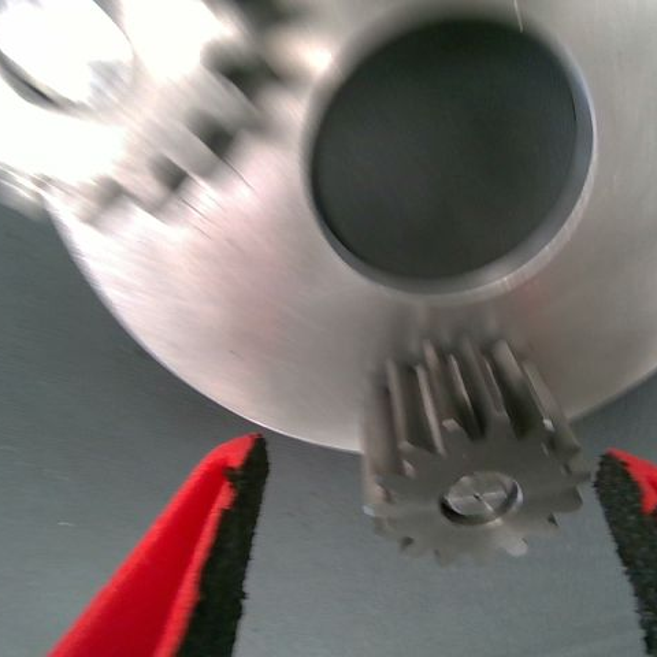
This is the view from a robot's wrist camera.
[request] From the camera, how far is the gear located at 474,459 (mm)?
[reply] 91 millimeters
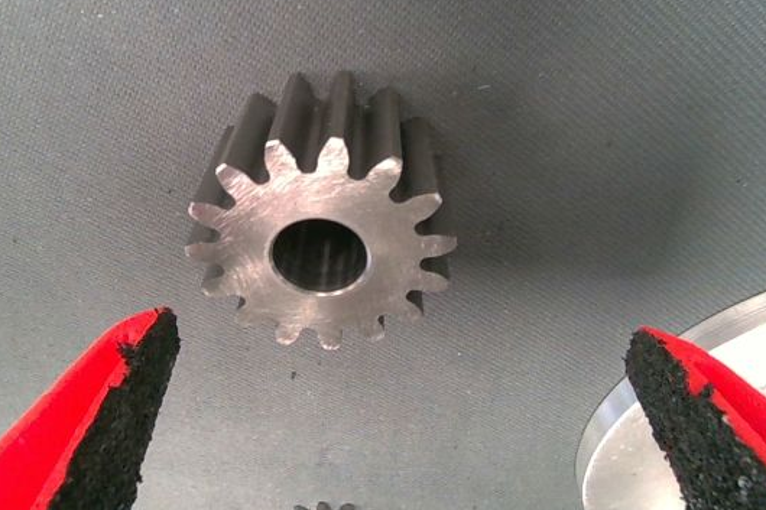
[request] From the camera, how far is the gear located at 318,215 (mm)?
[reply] 82 millimeters
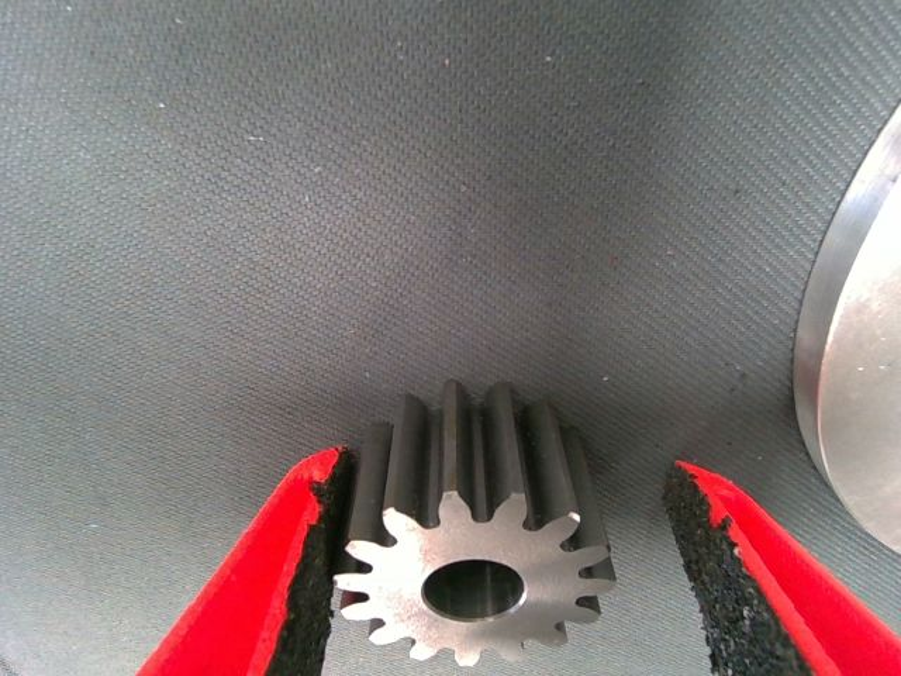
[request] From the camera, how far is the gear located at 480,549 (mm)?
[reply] 76 millimeters
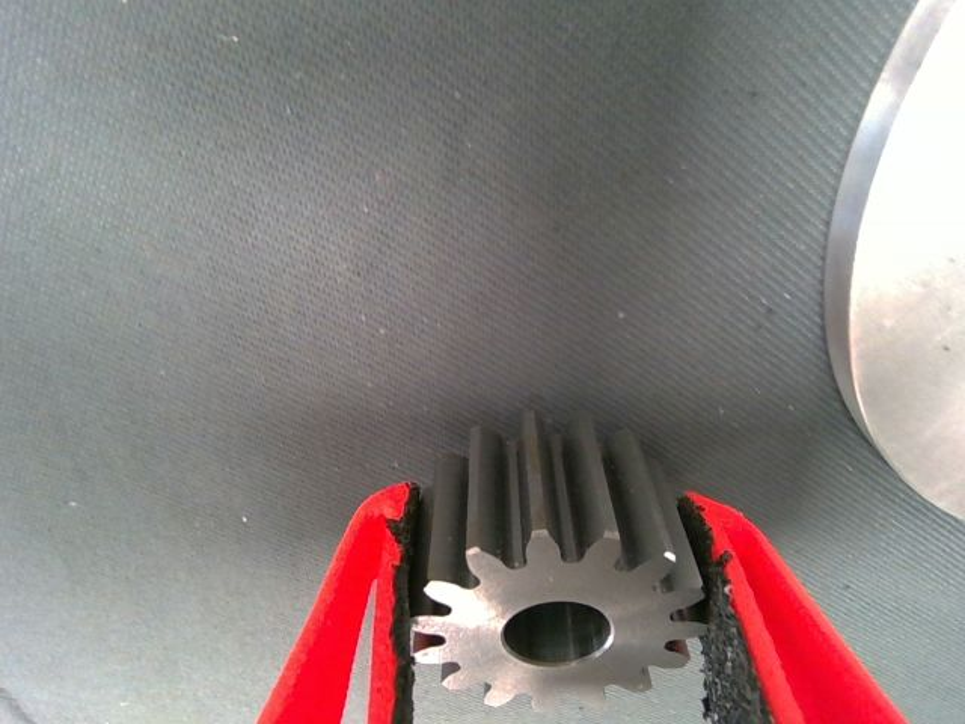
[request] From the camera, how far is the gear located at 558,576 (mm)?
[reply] 74 millimeters
